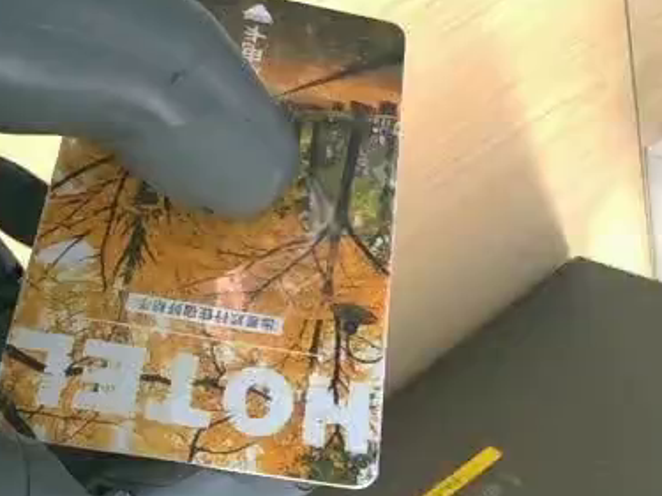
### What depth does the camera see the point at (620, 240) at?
approx. 22.5 in

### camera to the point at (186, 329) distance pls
approx. 4.4 in

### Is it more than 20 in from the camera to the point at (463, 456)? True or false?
false

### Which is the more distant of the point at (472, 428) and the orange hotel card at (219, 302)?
the point at (472, 428)

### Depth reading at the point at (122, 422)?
approx. 4.1 in

